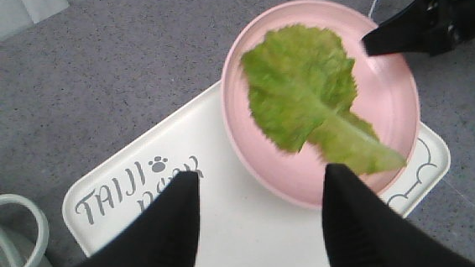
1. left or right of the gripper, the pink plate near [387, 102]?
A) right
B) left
A
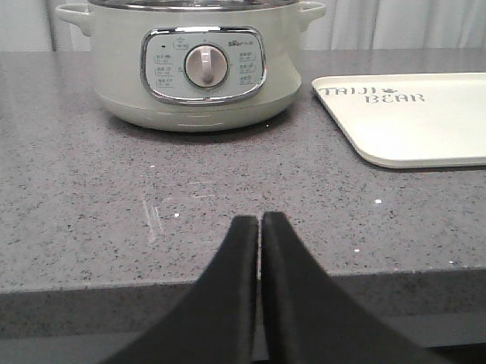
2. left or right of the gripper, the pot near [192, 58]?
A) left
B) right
A
